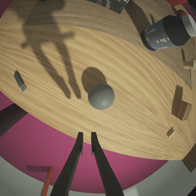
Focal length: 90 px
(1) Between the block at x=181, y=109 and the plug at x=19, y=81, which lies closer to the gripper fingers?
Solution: The plug
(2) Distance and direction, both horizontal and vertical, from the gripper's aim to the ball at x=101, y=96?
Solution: Right 0.018m / up 0.056m
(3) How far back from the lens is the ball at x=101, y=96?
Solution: Approximately 0.116m
